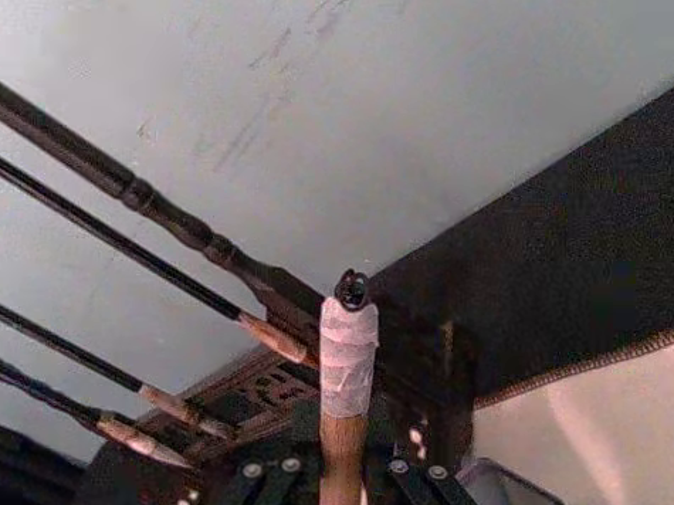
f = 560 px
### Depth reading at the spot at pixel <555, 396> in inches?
10.3 in

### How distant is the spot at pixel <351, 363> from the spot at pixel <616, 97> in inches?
10.8 in

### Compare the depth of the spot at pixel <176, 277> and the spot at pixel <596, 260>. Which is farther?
The spot at pixel <596, 260>

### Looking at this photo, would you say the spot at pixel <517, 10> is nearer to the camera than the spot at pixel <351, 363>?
No

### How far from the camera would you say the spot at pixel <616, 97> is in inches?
12.9 in

